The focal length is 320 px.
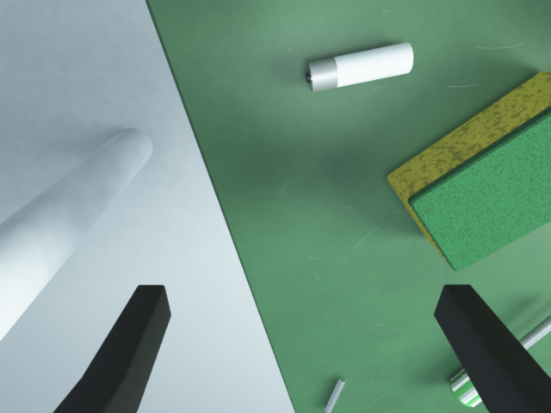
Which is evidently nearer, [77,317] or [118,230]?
[118,230]

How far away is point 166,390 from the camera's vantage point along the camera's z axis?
1.304 meters

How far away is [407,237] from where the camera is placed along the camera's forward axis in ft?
0.730

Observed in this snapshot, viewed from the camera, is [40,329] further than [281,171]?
Yes

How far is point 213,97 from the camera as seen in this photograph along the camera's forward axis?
169 millimetres

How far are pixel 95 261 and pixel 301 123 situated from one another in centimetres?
99.4

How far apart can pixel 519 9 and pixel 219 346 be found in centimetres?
125.4

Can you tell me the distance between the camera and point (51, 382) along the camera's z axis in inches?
48.63

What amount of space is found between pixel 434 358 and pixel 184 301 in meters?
0.920

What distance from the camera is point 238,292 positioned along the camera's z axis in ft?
3.501

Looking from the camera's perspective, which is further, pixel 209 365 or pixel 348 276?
pixel 209 365

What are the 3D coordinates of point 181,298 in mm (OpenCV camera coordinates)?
(-317, 312, 1065)

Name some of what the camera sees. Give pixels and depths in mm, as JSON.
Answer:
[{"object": "sponge", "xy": [484, 177], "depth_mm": 161}, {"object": "battery", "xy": [359, 67], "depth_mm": 153}]

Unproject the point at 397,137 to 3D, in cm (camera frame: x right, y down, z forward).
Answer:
(7.2, -4.1, 18.6)

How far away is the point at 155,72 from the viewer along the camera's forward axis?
723 mm

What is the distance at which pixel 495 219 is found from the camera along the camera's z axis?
6.86 inches

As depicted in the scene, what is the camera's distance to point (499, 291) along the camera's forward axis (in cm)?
25.4

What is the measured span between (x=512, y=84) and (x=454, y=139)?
1.70 inches
